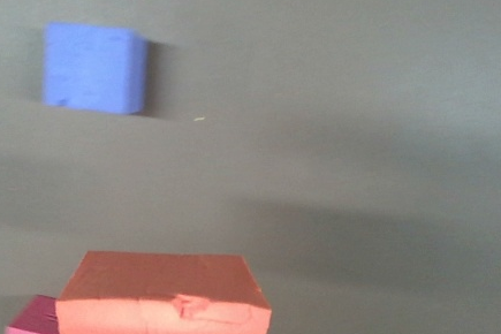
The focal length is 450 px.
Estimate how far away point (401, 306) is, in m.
0.41
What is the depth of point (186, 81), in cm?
37.3
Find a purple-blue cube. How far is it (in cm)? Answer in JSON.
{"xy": [95, 65], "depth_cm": 31.8}
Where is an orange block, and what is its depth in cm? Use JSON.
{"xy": [161, 332], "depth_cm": 12.5}
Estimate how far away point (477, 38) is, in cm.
34.4
